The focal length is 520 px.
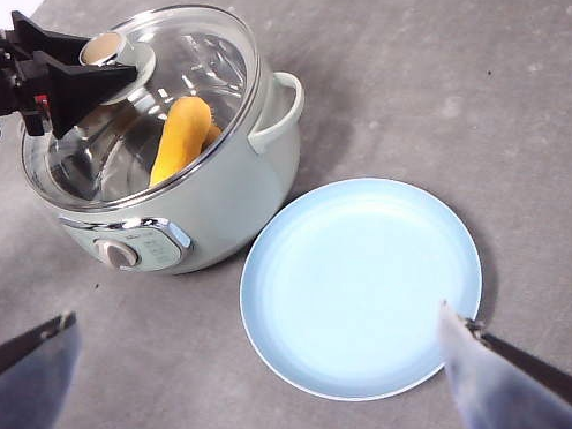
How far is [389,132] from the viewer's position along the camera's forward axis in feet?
1.739

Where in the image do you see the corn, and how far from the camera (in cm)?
(180, 141), 49.8 cm

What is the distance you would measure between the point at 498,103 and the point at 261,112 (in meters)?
0.236

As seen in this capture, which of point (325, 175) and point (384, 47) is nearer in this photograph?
point (325, 175)

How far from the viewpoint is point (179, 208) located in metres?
0.414

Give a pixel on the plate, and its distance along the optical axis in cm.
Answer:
(359,285), 44.6 cm

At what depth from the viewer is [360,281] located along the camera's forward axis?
0.448m

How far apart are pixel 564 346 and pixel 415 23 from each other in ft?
1.253

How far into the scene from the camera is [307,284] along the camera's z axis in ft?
1.515

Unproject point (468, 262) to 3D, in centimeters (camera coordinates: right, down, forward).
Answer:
(14.4, 3.8, 41.7)

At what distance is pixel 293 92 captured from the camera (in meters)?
0.455

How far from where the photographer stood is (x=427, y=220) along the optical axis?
0.451 metres

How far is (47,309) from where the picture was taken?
0.547 m

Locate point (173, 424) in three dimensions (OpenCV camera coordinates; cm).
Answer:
(-9.6, 18.0, 43.7)

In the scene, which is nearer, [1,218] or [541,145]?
[541,145]

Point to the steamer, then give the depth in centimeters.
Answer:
[198,197], 41.7 centimeters

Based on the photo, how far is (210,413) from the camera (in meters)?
0.432

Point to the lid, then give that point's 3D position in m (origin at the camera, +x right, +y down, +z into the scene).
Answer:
(145, 102), at (-0.148, -0.119, 0.546)

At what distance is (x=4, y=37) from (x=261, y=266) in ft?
0.902

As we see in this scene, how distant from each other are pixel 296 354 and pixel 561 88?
342 millimetres

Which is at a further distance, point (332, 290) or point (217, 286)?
point (217, 286)
